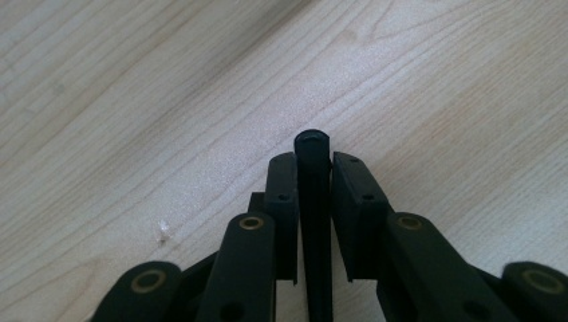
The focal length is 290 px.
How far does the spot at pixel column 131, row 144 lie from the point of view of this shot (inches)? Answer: 4.7
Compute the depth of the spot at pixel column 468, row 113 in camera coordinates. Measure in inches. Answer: 4.4
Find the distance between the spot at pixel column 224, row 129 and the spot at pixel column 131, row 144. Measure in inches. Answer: 1.5
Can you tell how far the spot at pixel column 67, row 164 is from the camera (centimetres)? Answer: 12.1
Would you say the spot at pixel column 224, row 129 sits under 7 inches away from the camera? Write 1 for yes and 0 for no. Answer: 1
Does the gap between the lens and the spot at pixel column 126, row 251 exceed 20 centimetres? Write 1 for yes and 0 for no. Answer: 0
